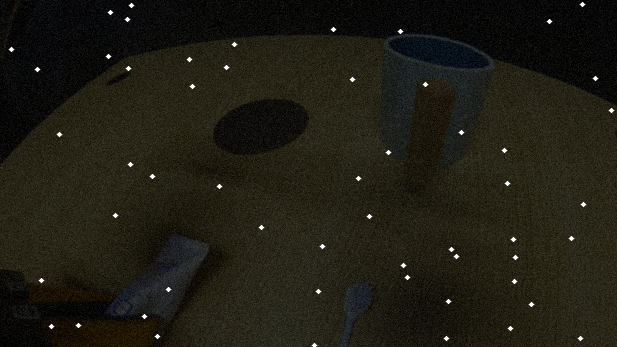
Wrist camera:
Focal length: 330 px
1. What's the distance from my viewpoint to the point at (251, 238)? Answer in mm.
240
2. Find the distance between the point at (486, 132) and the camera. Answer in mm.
307
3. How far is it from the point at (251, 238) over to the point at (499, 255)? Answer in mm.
197
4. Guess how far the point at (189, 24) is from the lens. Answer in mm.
571
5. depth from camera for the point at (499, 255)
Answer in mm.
206
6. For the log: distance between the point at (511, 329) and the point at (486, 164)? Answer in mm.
173
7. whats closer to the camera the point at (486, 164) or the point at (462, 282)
point at (462, 282)
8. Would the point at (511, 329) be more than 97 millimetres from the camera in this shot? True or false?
True.
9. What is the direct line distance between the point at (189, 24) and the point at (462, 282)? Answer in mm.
689
